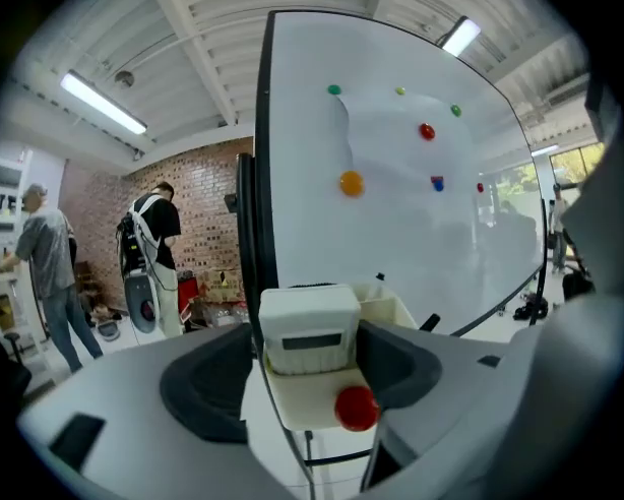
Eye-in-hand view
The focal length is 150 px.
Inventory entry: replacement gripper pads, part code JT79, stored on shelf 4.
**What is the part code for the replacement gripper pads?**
JT79

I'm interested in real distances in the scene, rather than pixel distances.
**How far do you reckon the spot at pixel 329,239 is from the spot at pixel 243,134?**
Best guess: 2454 mm.

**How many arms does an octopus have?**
An octopus has eight arms.

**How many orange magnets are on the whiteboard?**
Just one.

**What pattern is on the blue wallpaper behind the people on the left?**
The wall behind them isn't blue wallpaper; it is reddish-brown brick.

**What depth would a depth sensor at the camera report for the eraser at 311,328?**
Around 73 mm.

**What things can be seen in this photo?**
There is a whiteboard with colourful magnets, a white object held between gripper jaws, a pale tray, people, a brick wall and ceiling lights.

